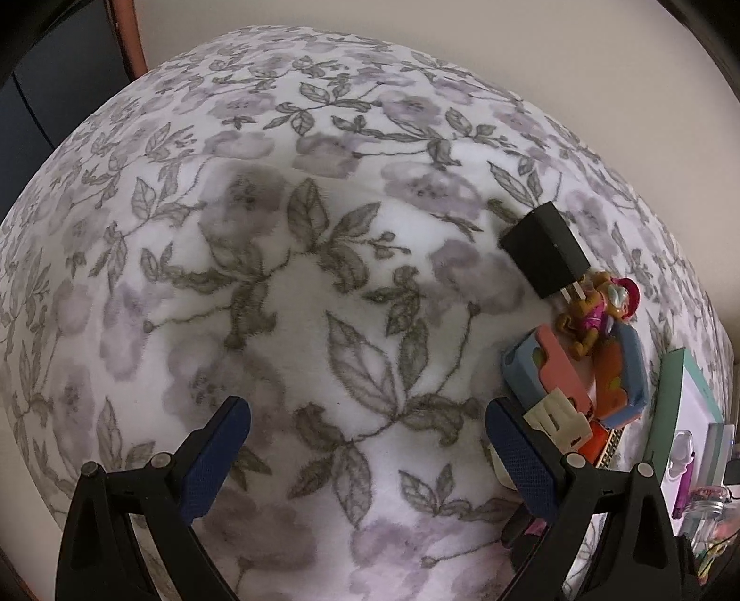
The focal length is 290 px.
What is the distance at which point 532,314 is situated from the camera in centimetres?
16.6

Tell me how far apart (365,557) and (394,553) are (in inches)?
0.60

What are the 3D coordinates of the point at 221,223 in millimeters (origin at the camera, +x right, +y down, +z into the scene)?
(-95, -51, 165)

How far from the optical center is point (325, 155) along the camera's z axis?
0.645 ft

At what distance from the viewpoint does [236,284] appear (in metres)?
0.15

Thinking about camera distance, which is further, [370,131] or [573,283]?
[370,131]

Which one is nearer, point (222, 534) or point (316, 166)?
point (222, 534)

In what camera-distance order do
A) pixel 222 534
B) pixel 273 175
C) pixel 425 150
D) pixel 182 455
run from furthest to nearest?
pixel 425 150 → pixel 273 175 → pixel 222 534 → pixel 182 455

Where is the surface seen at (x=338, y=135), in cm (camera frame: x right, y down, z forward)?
(-2.5, -13.4, 20.7)

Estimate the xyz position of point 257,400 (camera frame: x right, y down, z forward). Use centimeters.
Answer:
(-5.6, 4.9, 13.1)

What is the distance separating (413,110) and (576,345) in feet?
0.80

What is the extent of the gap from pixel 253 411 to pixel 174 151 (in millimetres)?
232

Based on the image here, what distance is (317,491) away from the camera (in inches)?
4.60

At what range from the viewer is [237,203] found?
0.559ft

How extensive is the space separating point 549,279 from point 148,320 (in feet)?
0.81

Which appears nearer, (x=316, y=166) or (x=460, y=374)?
(x=460, y=374)

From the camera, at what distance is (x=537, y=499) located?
60 millimetres

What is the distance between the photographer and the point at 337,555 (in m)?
0.10

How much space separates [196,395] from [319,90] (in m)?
0.29

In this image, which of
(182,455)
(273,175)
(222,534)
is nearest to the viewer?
(182,455)

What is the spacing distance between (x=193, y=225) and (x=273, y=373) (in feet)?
0.38

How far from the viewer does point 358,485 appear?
0.396 feet

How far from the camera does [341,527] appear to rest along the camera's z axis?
11.1 centimetres
